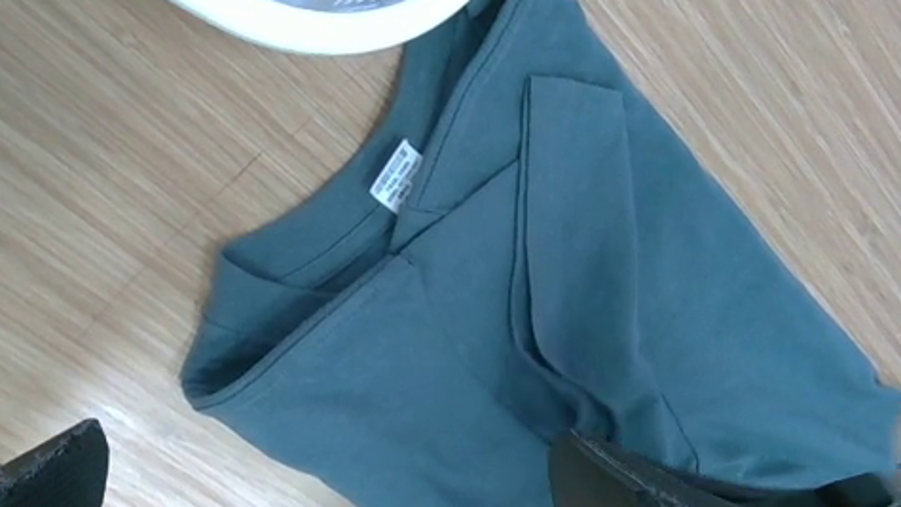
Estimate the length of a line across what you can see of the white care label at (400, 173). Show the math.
Actual span ≈ 2.6 cm
Opposite edges: (382, 202), (416, 150)
Apparent span = √((416 - 382)² + (202 - 150)²) = 62 px
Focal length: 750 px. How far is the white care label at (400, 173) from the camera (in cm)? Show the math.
Depth = focal length × actual span / apparent span = 750 × 2.6 / 62 = 31.5 cm
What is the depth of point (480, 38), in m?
0.304
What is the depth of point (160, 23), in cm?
27.4
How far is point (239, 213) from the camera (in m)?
0.296
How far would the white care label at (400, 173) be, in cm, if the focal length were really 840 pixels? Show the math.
Depth = focal length × actual span / apparent span = 840 × 2.6 / 62 = 35.2 cm
